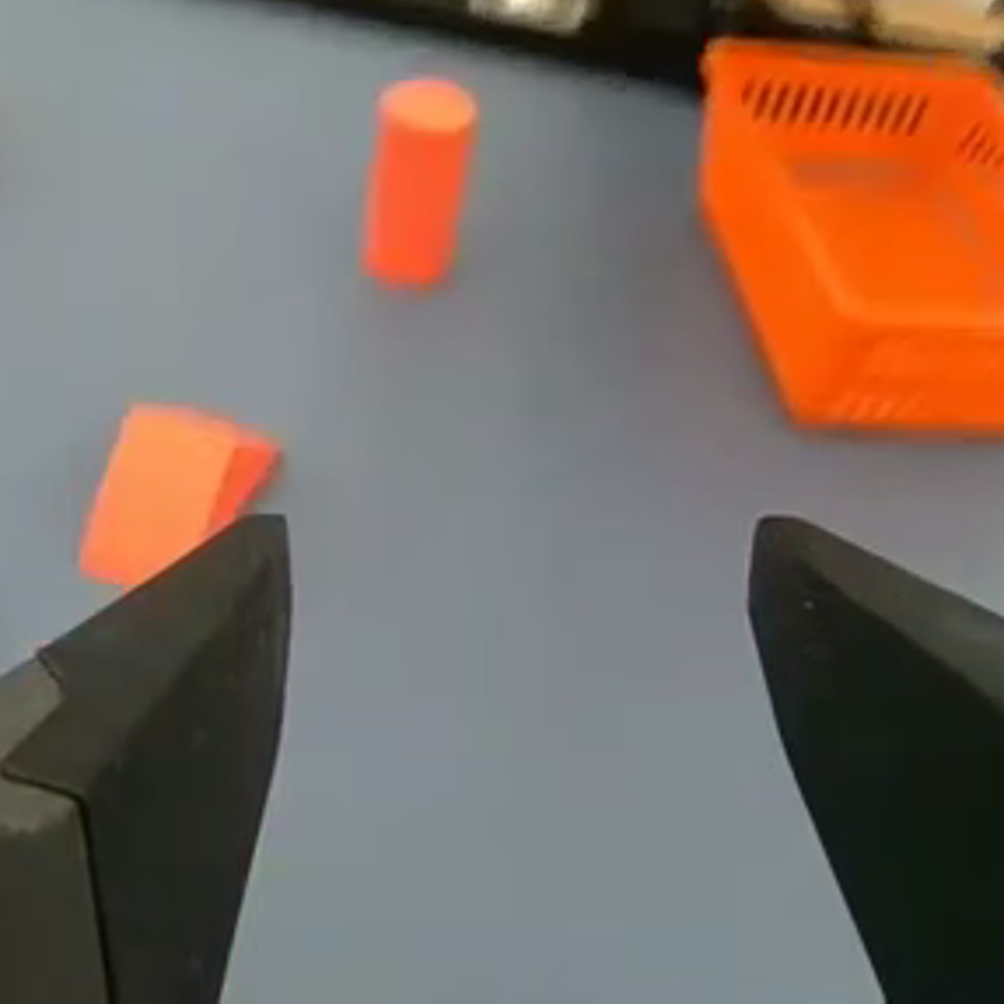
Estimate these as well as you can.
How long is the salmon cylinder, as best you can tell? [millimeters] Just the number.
67
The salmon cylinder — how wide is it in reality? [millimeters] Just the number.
28
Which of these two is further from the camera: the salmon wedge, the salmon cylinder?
salmon cylinder
